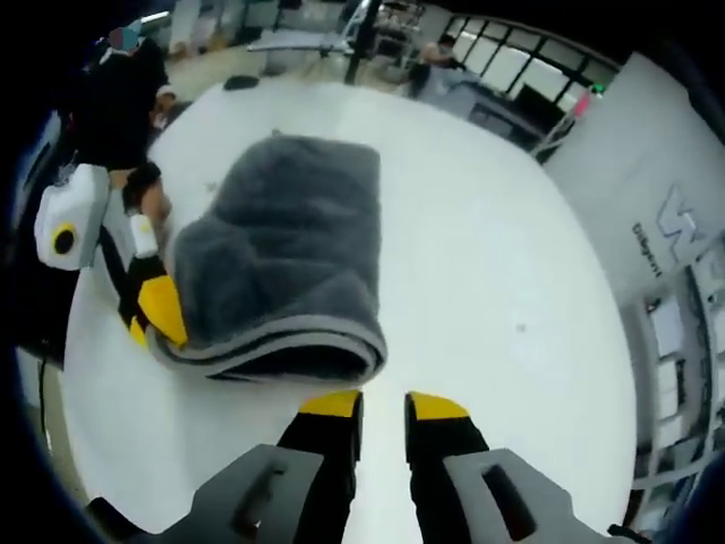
Guess how far the surface at 445,204 is from the lens. [centimetres] Return JSON. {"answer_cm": 34.3}
From the camera, how far is the surface at 409,353, in centimetres? Return JSON. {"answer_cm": 21.9}
Measure the straight-line distance from the surface at 525,288 to the surface at 391,468. [centimetres] Return JSON. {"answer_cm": 30.5}
Which is nearer in depth, the surface at 526,260 or the surface at 296,408? Return JSON. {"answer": "surface at 296,408"}
Estimate the distance from the camera to the surface at 391,468. [centimetres] Return JSON. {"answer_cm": 16.2}
What's the camera's distance to the surface at 525,288, in centimetres? Return JSON. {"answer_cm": 31.9}
Tell me how far into the scene the surface at 265,166 sits, measured from the camera. [centimetres] Return JSON. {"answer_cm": 24.1}
How far from the surface at 296,408 is the surface at 445,204, in centimetres? Return JSON. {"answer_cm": 32.9}
